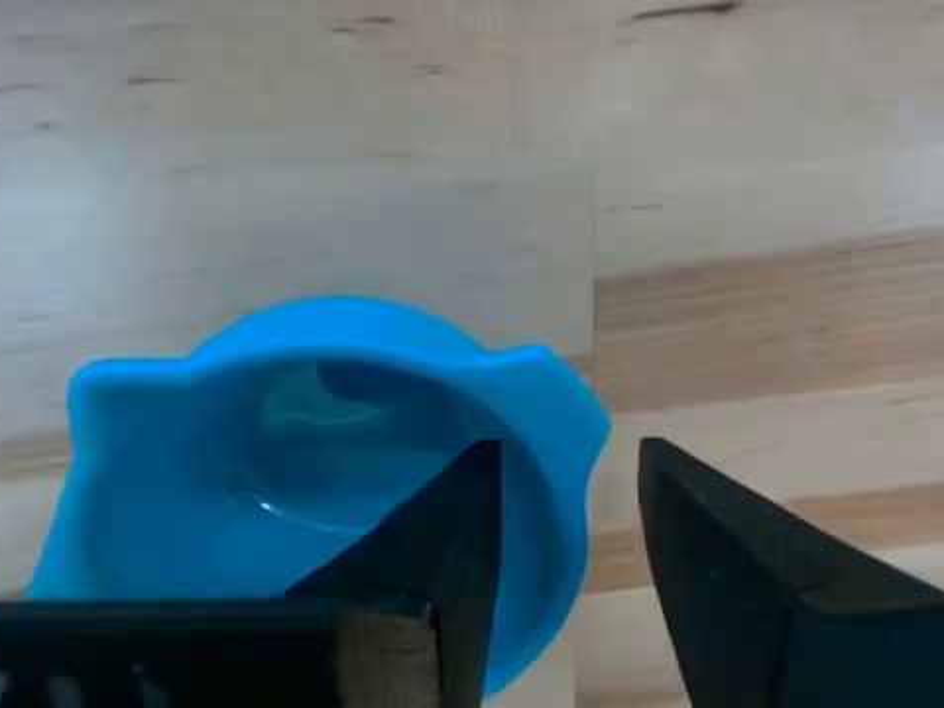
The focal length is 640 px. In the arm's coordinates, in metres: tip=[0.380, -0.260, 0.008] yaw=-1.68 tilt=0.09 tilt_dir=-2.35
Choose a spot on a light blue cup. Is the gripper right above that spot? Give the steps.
Light blue cup: at (254, 445)
Spot straight below the gripper: (579, 464)
Error right in the picture ≈ -0.056 m
Error up in the picture ≈ 0.003 m
Picture right, in the arm's axes = (cos(yaw), sin(yaw)) = (cos(-1.68), sin(-1.68)) = (-0.109, -0.994)
Picture up, in the arm's axes = (-sin(yaw), cos(yaw)) = (0.994, -0.109)
Move = error right × picture right + error up × picture up = -0.056 × (-0.109, -0.994) + 0.003 × (0.994, -0.109) = (0.009, 0.055) m
Goal = tip + move = (0.380, -0.260) + (0.009, 0.055) = (0.389, -0.205) m
Length of the move = √(0.009² + 0.055²) = 0.056 m
Lined up (within 0.02 m)? 0.056 ≥ 0.02, so no
